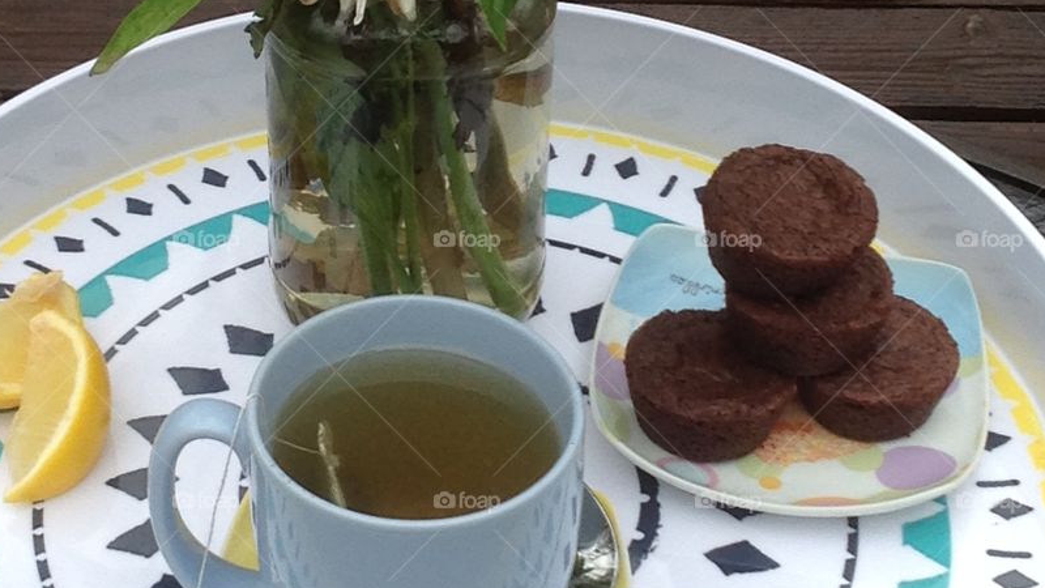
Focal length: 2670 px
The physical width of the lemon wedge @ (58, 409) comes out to 2.8 centimeters.
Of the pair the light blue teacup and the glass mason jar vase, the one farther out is the glass mason jar vase.
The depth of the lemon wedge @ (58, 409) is 84.3 centimeters.
